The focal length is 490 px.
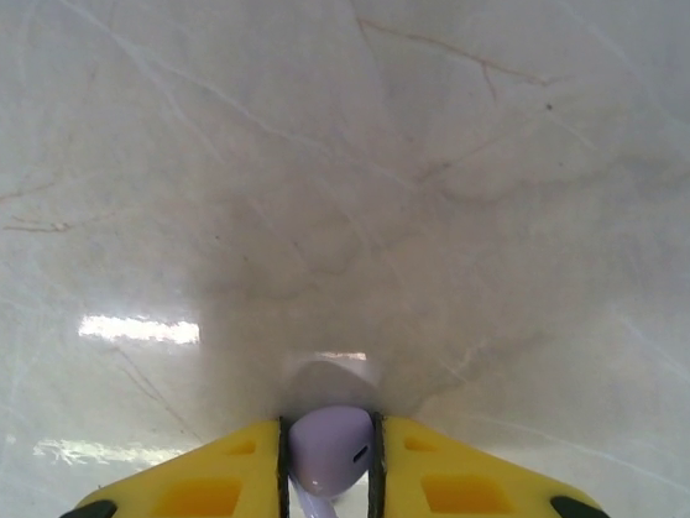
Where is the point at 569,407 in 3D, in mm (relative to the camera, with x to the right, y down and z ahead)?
(41, 27, 91)

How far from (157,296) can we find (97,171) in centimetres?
2.2

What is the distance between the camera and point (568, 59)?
0.218ft

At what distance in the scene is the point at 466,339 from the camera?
84 millimetres

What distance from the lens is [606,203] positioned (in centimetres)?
7.5

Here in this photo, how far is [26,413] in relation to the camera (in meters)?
0.091

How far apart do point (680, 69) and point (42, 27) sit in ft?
0.283

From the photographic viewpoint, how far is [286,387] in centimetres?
8.8

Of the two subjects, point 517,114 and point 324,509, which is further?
point 324,509

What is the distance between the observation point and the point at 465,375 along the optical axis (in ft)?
0.287

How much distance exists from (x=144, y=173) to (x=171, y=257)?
0.014 m

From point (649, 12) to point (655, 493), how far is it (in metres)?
0.090

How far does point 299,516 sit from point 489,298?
63 millimetres

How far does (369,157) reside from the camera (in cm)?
7.1

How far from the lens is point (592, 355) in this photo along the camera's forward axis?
3.38 inches

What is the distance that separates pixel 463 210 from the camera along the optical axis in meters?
0.075

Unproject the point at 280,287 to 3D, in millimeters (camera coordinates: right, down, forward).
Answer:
(-11, 5, 80)

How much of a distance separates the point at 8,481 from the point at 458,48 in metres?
0.119

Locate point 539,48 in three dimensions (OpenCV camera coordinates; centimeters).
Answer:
(2.6, -2.8, 6.6)
